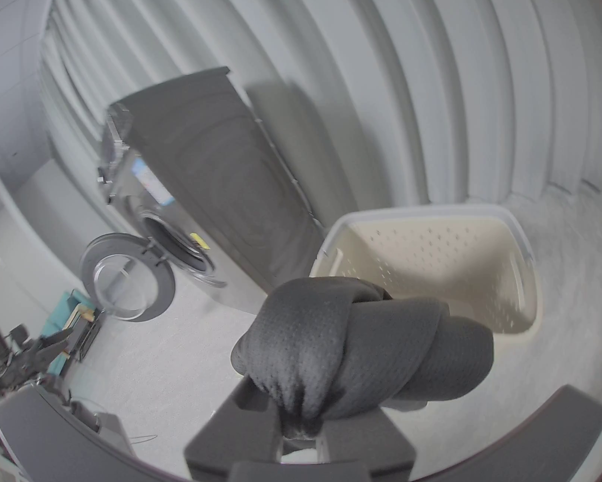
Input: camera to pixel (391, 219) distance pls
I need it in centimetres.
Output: 41.8
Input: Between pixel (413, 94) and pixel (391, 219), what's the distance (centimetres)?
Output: 50.4
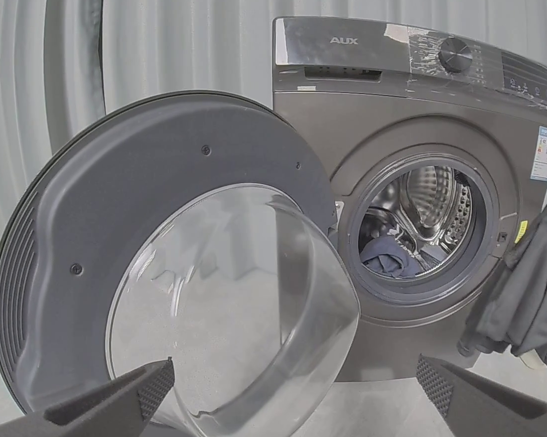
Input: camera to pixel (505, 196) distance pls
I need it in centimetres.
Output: 41.5
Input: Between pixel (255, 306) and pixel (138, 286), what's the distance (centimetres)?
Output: 16.6
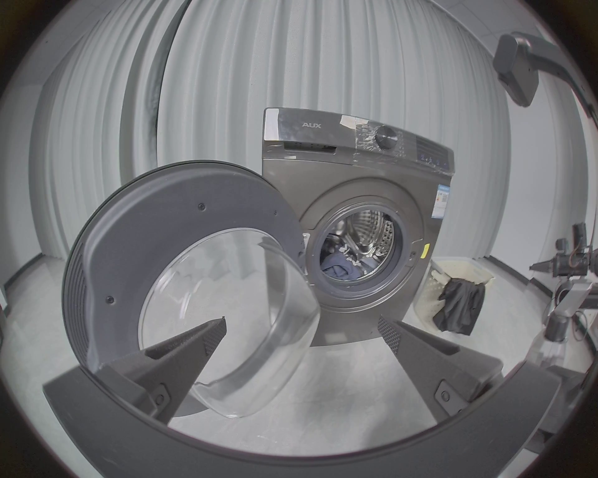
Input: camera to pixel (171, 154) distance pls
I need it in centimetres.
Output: 72.1
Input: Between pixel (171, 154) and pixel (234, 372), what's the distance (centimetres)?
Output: 107.5
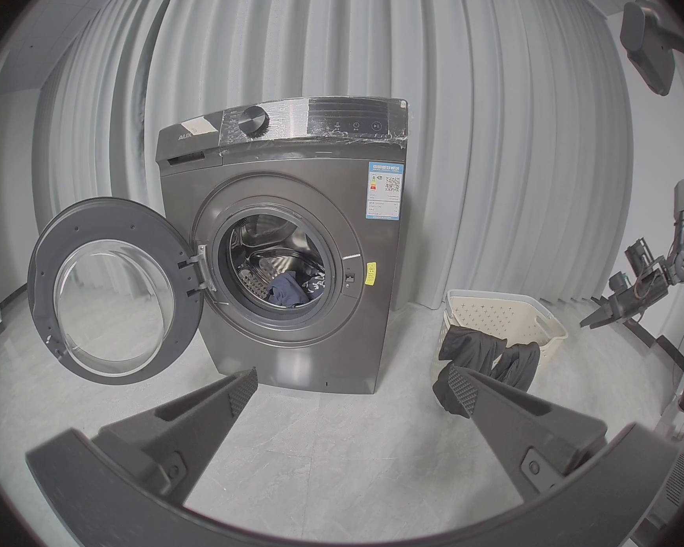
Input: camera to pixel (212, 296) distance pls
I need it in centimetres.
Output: 54.0
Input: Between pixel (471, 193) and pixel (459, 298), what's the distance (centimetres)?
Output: 61.2
